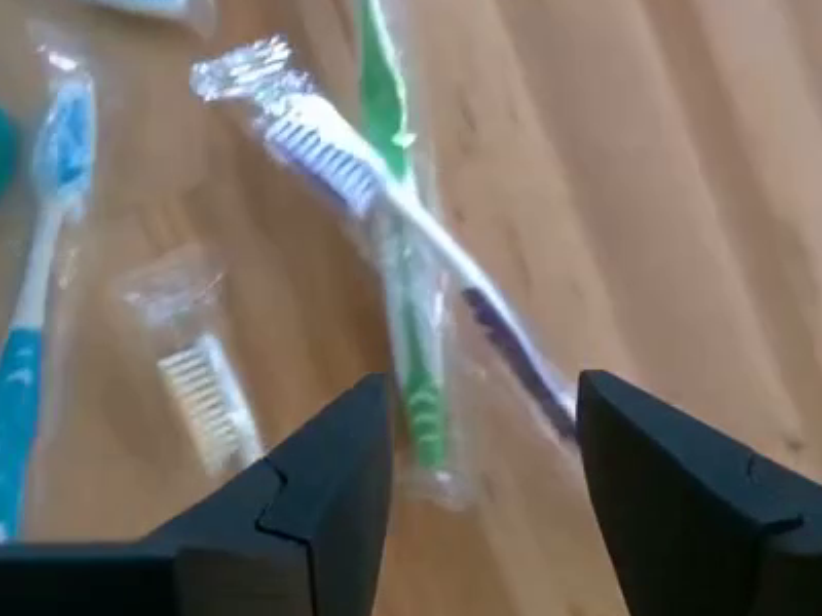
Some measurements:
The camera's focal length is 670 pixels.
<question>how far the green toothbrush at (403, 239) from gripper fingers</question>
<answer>72 mm.</answer>
